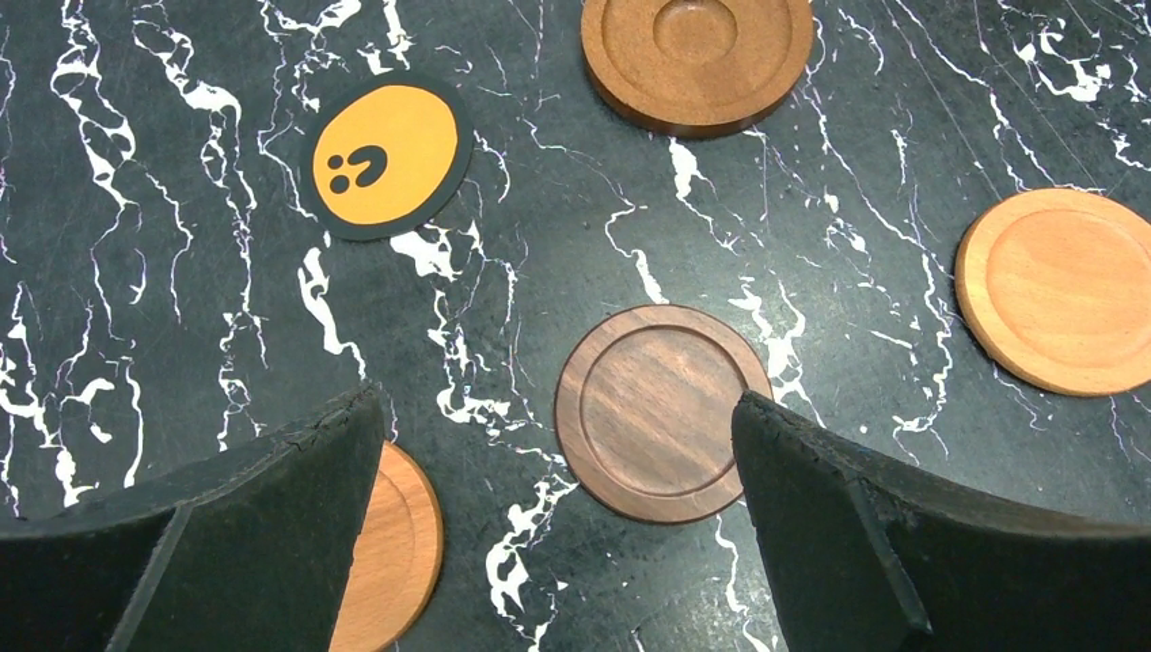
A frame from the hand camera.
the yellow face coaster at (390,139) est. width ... 3.4 inches
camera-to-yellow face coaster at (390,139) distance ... 11.1 inches
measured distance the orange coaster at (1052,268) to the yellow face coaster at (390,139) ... 11.8 inches
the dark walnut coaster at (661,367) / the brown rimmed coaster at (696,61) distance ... 5.9 inches
